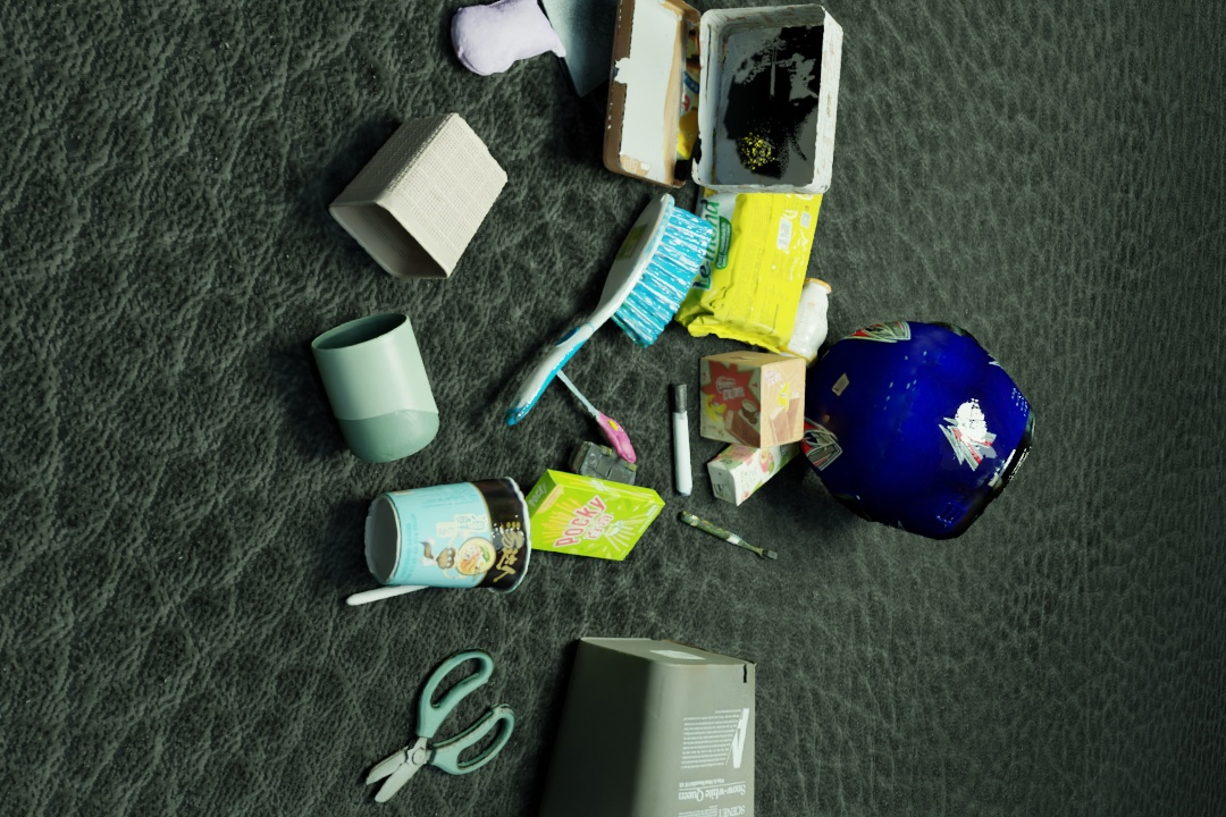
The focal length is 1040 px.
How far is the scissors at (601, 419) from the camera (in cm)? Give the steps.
Edges: (563, 369), (634, 462)
True size parallel to the image plane ≈ 11.9 cm
Apparent size = √((634 - 563)² + (462 - 369)²) = 117 px
Depth = focal length × true size / apparent size = 1040 × 11.9 / 117 = 105.8 cm
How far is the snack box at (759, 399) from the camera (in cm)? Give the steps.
Edges: (700, 399), (804, 399)
True size parallel to the image plane ≈ 11.8 cm
Apparent size = 804 - 700 = 104 px
Depth = focal length × true size / apparent size = 1040 × 11.8 / 104 = 118.0 cm
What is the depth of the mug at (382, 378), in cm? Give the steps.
Edges: (355, 319), (402, 458)
True size parallel to the image plane ≈ 12.4 cm
Apparent size = √((402 - 355)² + (458 - 319)²) = 147 px
Depth = focal length × true size / apparent size = 1040 × 12.4 / 147 = 87.7 cm
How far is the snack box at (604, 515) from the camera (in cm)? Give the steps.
Edges: (526, 497), (653, 522)
True size parallel to the image plane ≈ 13.2 cm
Apparent size = √((653 - 526)² + (522 - 497)²) = 129 px
Depth = focal length × true size / apparent size = 1040 × 13.2 / 129 = 106.4 cm
